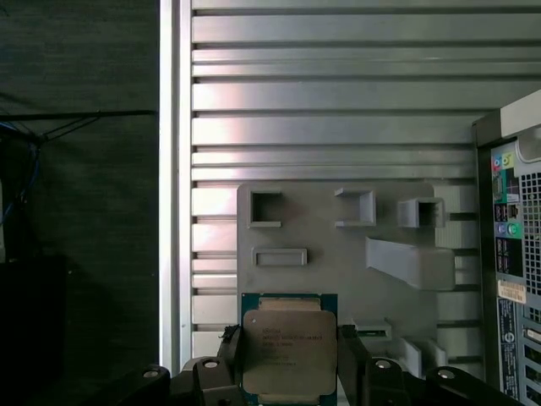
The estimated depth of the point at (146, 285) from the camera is 1186 mm.
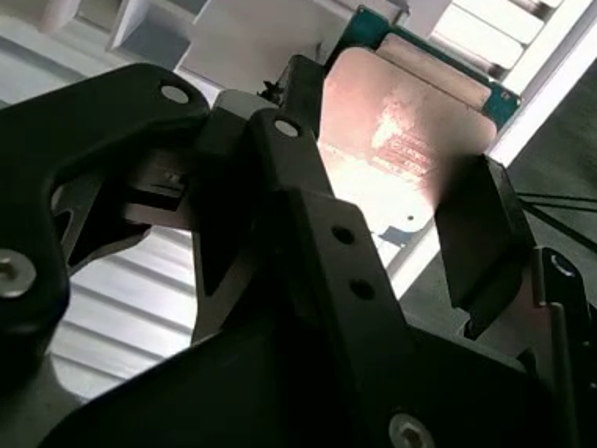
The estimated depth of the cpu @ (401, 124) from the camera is 143 mm.
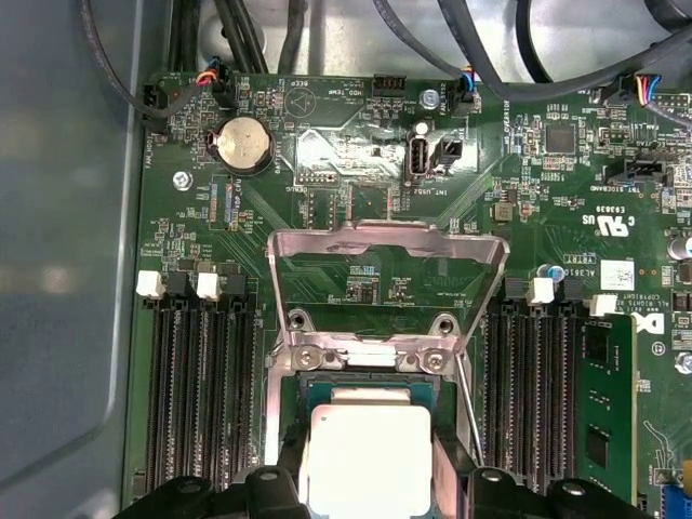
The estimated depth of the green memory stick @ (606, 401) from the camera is 141 mm.
